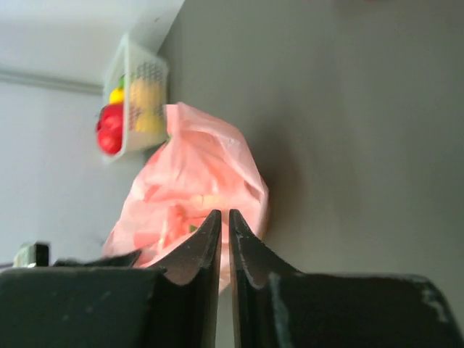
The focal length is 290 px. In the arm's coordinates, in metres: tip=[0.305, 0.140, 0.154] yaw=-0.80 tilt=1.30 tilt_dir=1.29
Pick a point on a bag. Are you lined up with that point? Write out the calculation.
Bag: pixel (204, 170)
Spot straight below the gripper: (386, 214)
Gap right in the picture ≈ -0.126 m
Gap up in the picture ≈ 0.041 m
Picture right, in the arm's axes = (cos(yaw), sin(yaw)) = (cos(-0.80), sin(-0.80)) = (0.697, -0.717)
Picture up, in the arm's axes = (-sin(yaw), cos(yaw)) = (0.717, 0.697)
Move = gap right × picture right + gap up × picture up = -0.126 × (0.697, -0.717) + 0.041 × (0.717, 0.697) = (-0.058, 0.119) m
Target = tip + move = (0.305, 0.140) + (-0.058, 0.119) = (0.247, 0.259) m
Distance to move = √((-0.058)² + 0.119²) = 0.132 m
Lined up (within 0.02 m)? 0.132 ≥ 0.02, so no
